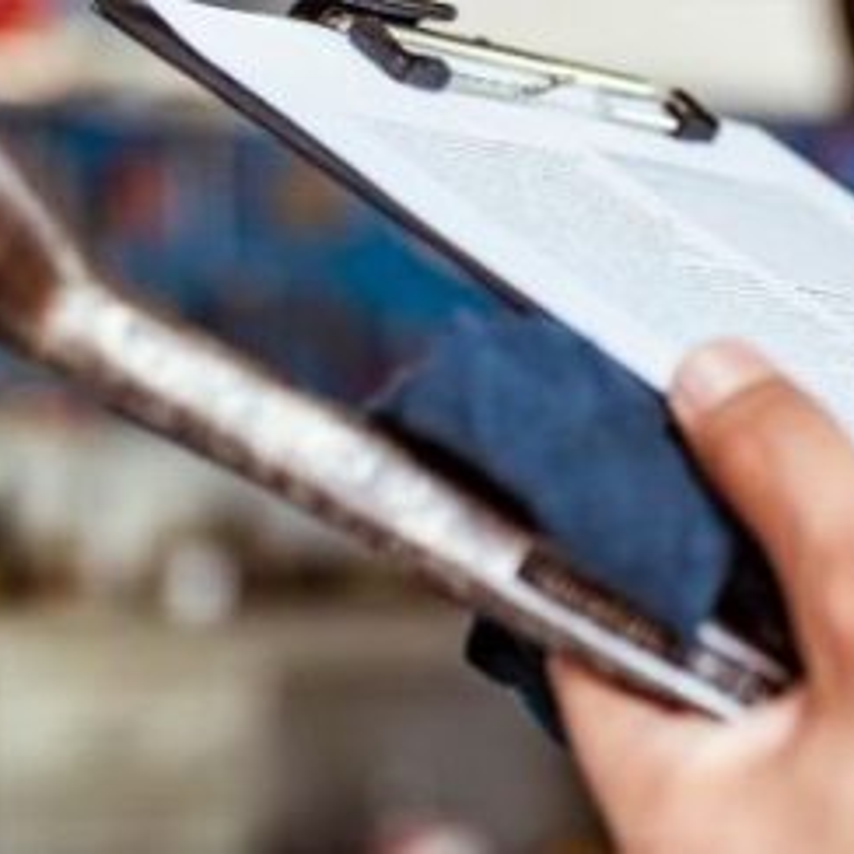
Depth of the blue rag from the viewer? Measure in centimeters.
116 cm.
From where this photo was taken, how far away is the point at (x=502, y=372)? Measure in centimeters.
118 cm.
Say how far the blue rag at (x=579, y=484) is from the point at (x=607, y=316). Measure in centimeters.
5 cm.
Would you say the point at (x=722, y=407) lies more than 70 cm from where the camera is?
Yes.
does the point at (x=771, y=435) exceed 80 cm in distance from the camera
Yes.
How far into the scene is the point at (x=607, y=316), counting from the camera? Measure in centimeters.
120 cm.
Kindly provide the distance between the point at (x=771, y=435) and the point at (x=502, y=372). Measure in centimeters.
6 cm.
